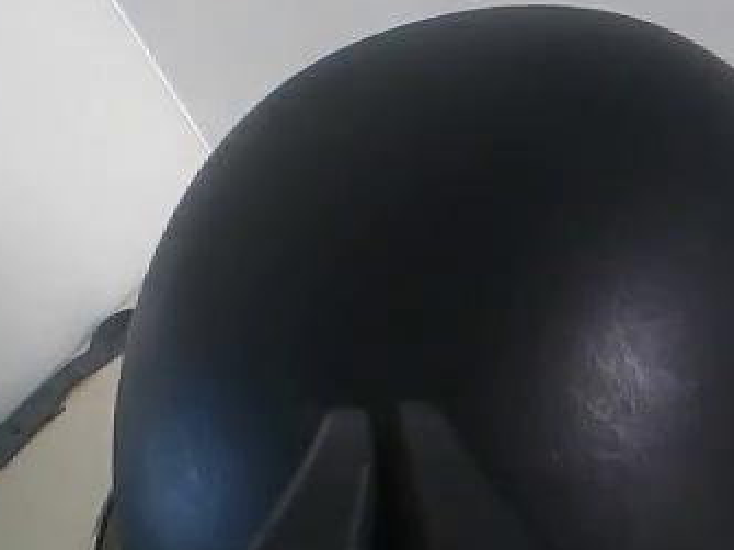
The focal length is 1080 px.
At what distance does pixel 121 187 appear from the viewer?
3.737 ft

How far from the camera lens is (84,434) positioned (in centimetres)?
101.7

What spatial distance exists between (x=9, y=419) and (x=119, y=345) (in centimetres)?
12.3

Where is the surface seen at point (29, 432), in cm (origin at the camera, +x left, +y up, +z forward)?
(32.1, -14.9, 105.3)

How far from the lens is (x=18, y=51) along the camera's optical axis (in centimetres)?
102.8

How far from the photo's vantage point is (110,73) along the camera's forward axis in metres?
1.11

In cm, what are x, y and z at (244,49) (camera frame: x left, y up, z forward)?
(11.7, 21.6, 102.2)

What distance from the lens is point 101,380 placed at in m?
1.08

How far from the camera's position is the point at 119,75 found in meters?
1.11

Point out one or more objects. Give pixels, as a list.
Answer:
- helmet shell (520, 283)

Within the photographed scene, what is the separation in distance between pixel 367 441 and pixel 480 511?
0.056ft

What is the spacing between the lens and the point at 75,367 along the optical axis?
110.3 cm

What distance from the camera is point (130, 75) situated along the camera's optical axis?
112.4 cm
